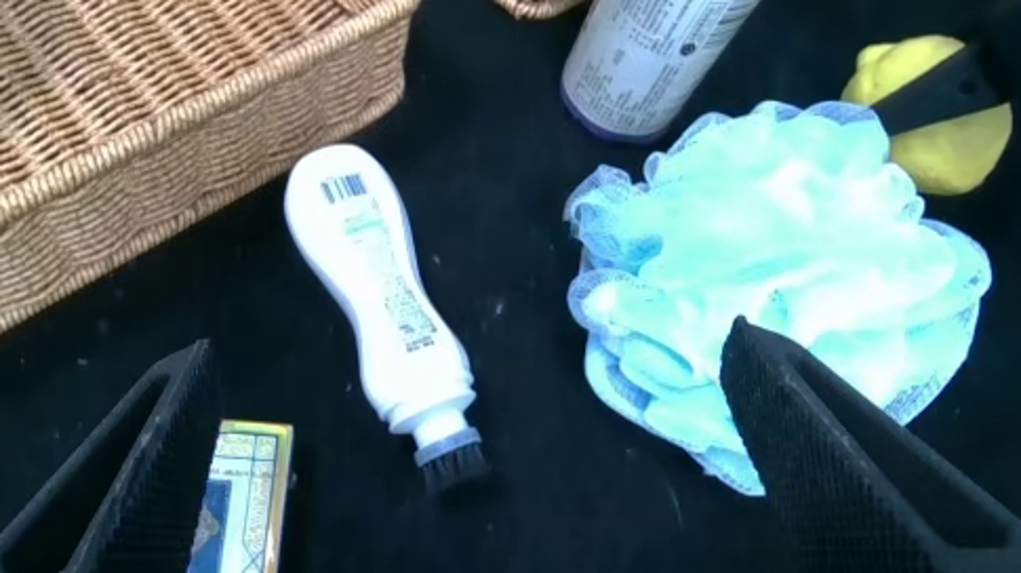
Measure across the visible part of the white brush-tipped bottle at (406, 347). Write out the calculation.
Real size ~ 14.8 cm
Edges: (316, 150), (467, 479)
Size in the image = sqrt((467 - 316)**2 + (479 - 150)**2) = 362 px
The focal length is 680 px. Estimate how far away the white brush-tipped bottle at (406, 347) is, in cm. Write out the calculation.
Distance from the camera = focal length * real size / size in the image = 680 * 14.8 / 362 = 27.8 cm
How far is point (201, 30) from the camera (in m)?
0.325
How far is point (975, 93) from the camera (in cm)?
28.8
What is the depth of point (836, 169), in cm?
23.5
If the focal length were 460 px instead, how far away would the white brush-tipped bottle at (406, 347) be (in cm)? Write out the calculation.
Distance from the camera = focal length * real size / size in the image = 460 * 14.8 / 362 = 18.8 cm
